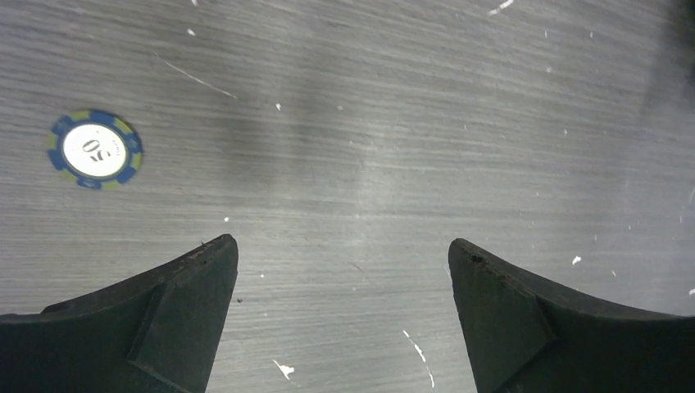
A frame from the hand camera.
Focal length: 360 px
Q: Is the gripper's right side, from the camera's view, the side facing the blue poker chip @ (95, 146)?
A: No
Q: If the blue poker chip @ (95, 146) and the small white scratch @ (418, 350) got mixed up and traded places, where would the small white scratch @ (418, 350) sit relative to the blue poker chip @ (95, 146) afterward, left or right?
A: Left
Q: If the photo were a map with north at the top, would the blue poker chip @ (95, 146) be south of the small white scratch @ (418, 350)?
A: No
